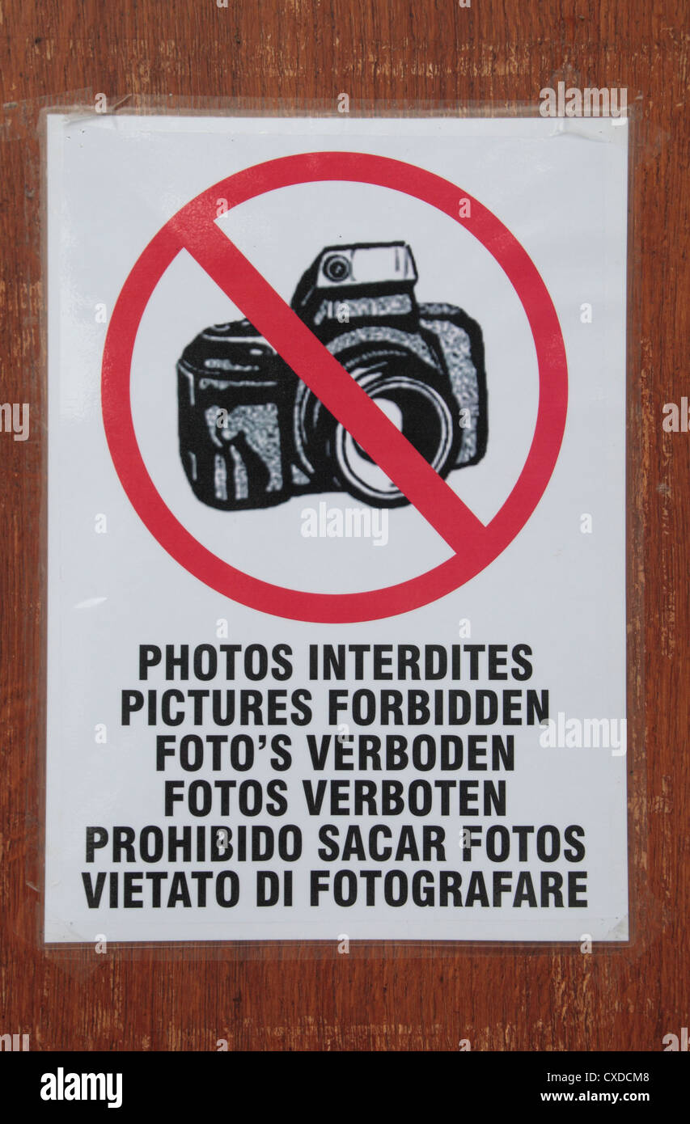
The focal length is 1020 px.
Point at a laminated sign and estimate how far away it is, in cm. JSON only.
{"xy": [337, 530], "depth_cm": 36.6}
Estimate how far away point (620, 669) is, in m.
0.369
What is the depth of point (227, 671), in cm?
36.6
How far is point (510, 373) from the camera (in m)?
0.366
